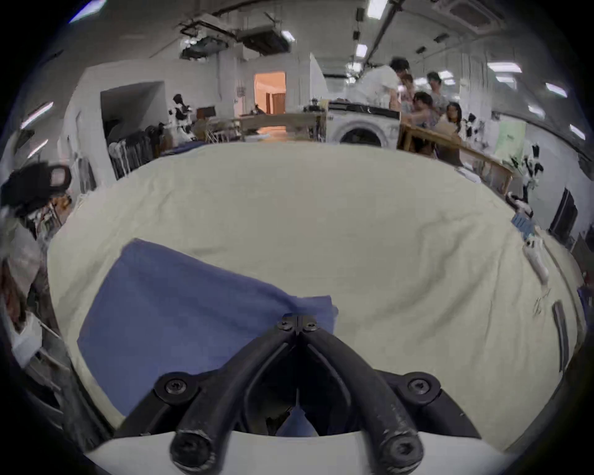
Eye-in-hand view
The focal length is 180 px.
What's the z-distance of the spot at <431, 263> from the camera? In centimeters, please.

Approximately 17 cm.

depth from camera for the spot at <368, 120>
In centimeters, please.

Approximately 107 cm.

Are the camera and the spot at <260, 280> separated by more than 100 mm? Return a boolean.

True

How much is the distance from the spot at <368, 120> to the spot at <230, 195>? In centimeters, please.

Approximately 129 cm.

